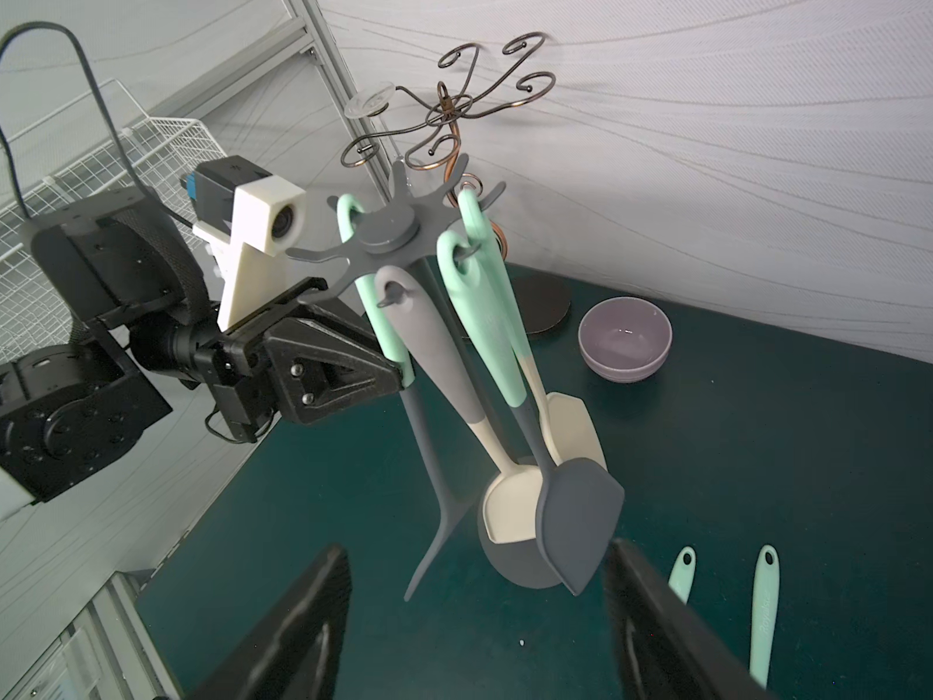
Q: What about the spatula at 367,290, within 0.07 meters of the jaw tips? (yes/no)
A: No.
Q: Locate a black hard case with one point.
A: Not found.
